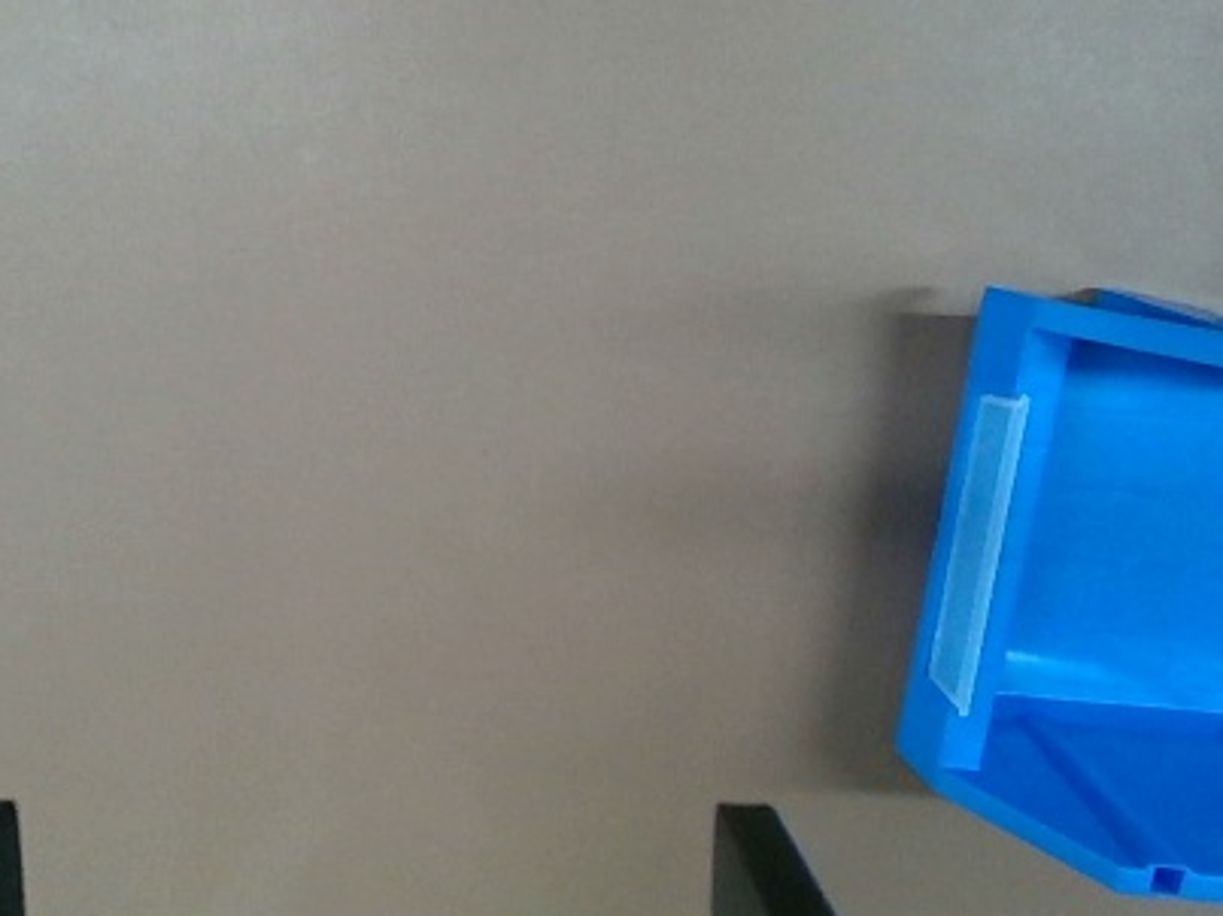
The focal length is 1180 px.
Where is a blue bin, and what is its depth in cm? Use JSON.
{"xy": [1157, 683], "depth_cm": 58.5}
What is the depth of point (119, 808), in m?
0.658
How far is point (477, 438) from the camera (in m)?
0.593
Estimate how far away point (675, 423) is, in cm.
58.4
